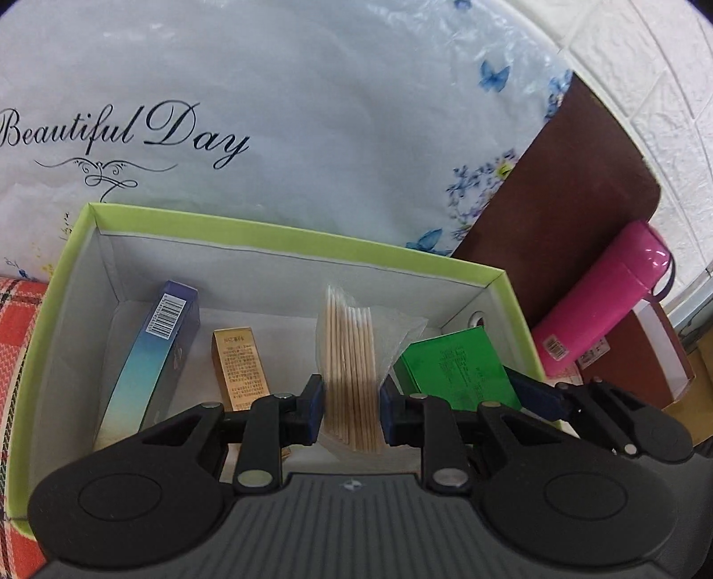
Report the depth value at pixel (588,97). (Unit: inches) 5.4 in.
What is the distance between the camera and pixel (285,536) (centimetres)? 4.4 cm.
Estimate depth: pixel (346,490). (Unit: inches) 2.2 in.
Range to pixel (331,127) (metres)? 0.147 m.
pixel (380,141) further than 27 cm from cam No.
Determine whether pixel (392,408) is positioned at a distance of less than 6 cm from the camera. No.
